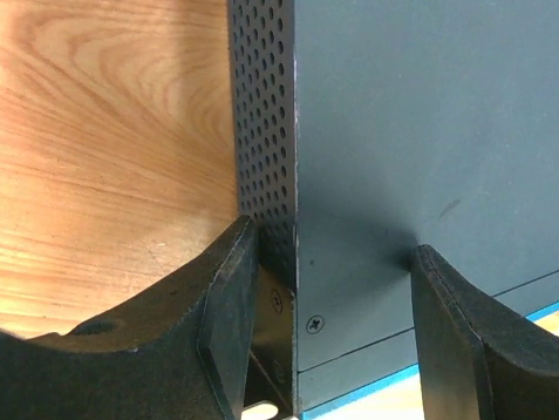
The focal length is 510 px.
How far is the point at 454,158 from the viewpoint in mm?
140

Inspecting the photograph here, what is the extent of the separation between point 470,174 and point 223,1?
0.284 ft

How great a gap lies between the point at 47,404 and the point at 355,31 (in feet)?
0.32

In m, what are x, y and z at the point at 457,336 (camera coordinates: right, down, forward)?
(0.029, 0.020, 0.079)

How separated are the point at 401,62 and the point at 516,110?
4.8 centimetres

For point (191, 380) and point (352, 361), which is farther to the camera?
point (352, 361)

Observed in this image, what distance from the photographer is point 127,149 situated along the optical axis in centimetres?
14.5

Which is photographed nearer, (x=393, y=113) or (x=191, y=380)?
(x=191, y=380)

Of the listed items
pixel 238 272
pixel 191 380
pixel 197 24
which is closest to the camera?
pixel 191 380

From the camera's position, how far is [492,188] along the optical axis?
5.94 inches

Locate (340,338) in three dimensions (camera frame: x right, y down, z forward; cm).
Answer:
(1.8, 3.6, 14.3)

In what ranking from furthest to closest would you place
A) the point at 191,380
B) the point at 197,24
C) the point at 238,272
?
the point at 197,24, the point at 238,272, the point at 191,380

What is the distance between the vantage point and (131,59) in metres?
0.14

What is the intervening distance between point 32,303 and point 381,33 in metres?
0.12

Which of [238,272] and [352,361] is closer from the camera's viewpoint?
[238,272]

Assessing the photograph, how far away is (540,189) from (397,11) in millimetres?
86

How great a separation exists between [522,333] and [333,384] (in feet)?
0.26

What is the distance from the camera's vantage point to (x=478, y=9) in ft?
0.41

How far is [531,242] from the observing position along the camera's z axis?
0.17 meters

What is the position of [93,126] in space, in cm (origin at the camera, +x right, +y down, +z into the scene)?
(-4.8, -2.2, 14.0)

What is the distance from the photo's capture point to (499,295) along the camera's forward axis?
17.2 centimetres

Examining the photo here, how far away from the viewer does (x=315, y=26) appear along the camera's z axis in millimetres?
110

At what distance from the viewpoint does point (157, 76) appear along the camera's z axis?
0.465 feet
